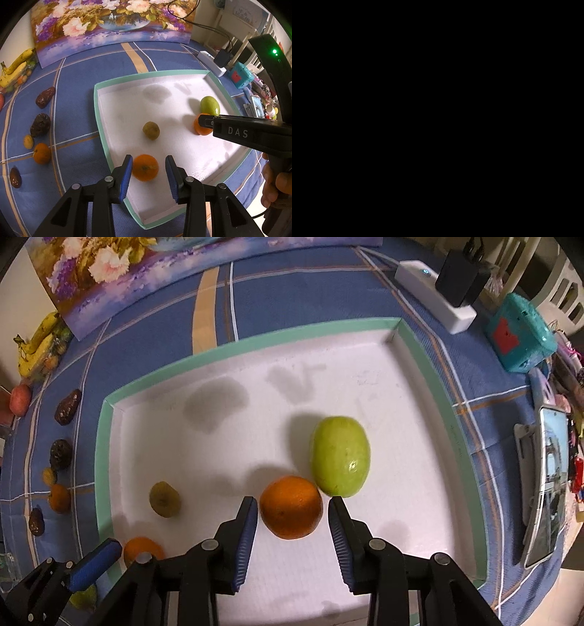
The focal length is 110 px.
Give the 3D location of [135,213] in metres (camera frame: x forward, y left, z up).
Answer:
(0.109, 0.016, -0.107)

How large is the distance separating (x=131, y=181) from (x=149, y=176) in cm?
3.5

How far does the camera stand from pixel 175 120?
7.71 inches

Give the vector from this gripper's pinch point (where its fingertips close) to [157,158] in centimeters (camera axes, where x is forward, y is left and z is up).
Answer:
(3.4, -1.5, -1.1)

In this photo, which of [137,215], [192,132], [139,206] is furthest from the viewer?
[192,132]

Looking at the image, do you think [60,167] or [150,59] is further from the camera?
[150,59]

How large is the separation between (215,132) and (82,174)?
17.9 centimetres

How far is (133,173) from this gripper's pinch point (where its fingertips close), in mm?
27

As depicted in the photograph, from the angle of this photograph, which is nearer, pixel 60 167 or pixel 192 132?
pixel 60 167

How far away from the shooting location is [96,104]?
0.155 meters

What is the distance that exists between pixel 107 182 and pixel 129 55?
297mm

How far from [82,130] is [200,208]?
0.186 metres

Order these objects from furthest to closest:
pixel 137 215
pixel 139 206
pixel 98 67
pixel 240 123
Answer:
1. pixel 98 67
2. pixel 139 206
3. pixel 137 215
4. pixel 240 123

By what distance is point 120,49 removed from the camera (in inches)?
10.50

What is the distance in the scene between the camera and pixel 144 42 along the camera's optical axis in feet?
1.001

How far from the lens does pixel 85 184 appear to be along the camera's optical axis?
132 millimetres

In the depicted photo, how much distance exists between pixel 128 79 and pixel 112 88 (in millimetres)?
33

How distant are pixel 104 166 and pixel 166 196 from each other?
103 mm

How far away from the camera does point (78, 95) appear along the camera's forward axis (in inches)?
7.30

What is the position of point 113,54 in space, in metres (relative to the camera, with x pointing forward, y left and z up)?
(0.249, 0.095, 0.203)

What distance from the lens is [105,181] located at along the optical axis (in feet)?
0.232

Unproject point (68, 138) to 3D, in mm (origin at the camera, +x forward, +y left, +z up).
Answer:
(154, 132, -17)

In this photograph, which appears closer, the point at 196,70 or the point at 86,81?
the point at 86,81

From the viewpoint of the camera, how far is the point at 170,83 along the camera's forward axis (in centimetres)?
23.3

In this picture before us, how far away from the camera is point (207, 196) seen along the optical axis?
0.059 meters

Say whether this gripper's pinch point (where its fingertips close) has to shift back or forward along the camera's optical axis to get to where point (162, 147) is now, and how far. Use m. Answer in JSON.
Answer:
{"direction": "forward", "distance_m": 0.042}

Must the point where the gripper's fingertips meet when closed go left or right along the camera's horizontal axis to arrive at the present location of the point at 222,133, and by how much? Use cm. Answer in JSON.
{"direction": "right", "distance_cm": 6.5}
